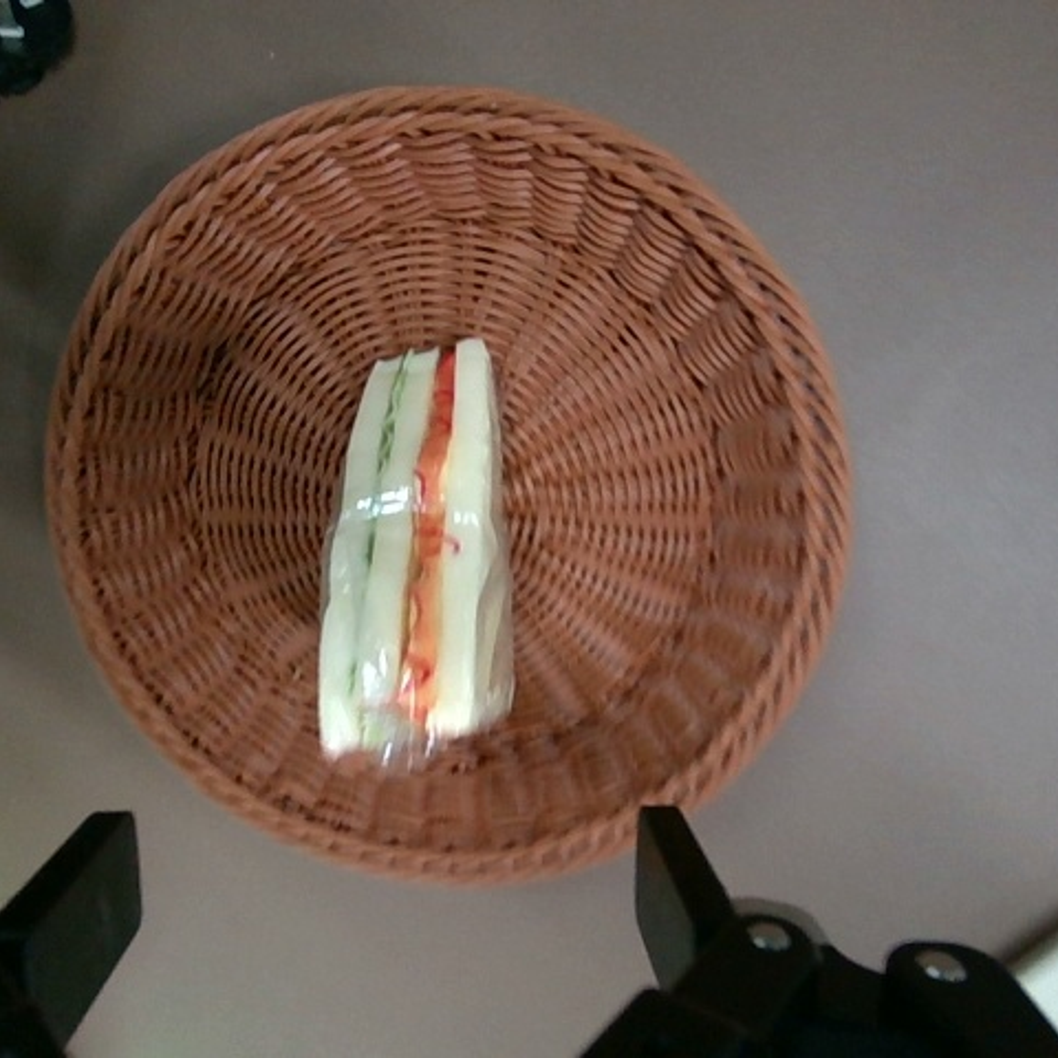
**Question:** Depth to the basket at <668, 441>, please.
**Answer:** 33.3 centimetres

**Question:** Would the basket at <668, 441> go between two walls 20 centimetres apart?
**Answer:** no

